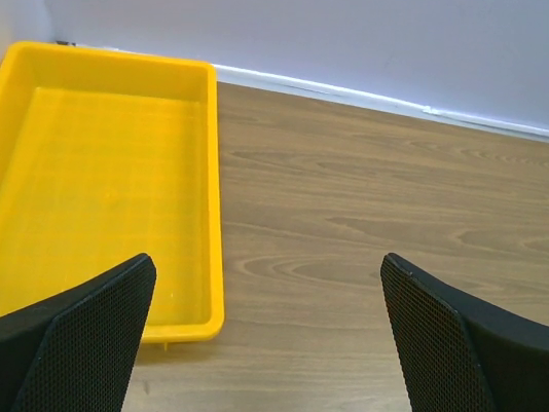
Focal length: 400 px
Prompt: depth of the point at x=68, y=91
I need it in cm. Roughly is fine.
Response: The depth of the point at x=68, y=91 is 55 centimetres.

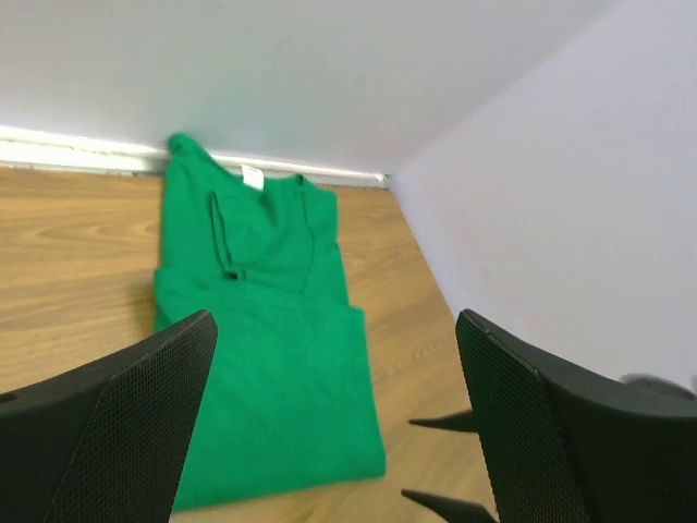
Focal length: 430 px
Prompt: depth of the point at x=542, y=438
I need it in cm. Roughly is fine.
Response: The depth of the point at x=542, y=438 is 8 centimetres.

